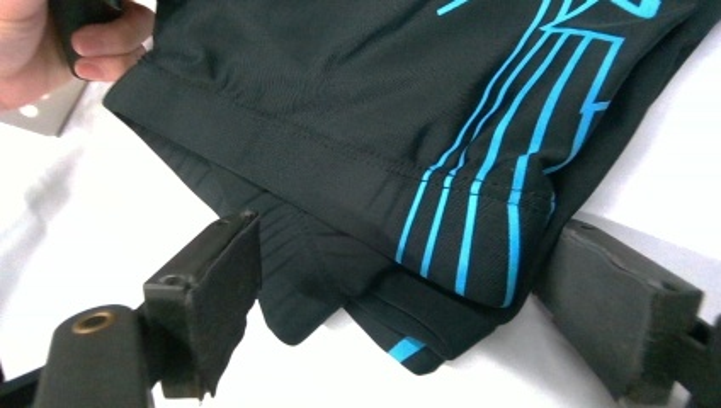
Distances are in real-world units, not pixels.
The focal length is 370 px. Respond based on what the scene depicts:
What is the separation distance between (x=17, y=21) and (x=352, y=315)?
184 mm

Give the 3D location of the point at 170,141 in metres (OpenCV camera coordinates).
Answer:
(-0.081, -0.027, 0.158)

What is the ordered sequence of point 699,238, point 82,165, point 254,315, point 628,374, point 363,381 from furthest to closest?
point 82,165
point 254,315
point 363,381
point 699,238
point 628,374

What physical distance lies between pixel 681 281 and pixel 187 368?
0.281 ft

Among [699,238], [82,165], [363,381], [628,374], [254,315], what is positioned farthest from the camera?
[82,165]

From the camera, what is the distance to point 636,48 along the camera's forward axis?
81mm

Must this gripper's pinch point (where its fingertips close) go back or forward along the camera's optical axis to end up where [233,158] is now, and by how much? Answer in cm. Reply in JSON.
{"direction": "forward", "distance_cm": 2.8}

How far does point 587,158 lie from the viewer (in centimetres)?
9.0

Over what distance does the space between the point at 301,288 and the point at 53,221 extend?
0.235 m

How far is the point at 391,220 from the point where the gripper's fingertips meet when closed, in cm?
1.2

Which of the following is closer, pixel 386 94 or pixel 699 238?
pixel 699 238

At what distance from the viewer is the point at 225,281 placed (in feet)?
0.248

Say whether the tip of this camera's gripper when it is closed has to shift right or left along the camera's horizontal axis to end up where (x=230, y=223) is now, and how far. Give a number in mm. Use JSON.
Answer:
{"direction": "left", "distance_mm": 40}

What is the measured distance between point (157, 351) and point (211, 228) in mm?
29

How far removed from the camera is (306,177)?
12.4 cm

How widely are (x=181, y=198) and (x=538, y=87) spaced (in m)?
0.170

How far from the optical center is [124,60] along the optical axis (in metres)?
0.196

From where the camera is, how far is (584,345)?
0.242 feet

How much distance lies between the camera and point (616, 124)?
89mm

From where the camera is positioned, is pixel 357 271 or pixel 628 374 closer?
pixel 628 374

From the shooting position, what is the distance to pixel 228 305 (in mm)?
78

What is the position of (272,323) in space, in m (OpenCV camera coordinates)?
(-0.027, 0.037, 0.115)

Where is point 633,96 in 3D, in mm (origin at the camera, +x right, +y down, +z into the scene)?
(66, -26, 88)

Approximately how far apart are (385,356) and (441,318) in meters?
0.036

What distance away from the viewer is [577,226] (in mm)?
78

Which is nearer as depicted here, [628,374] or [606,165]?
[628,374]

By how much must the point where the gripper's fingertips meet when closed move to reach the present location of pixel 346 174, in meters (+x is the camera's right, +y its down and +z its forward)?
(-0.013, -0.016, 0.004)
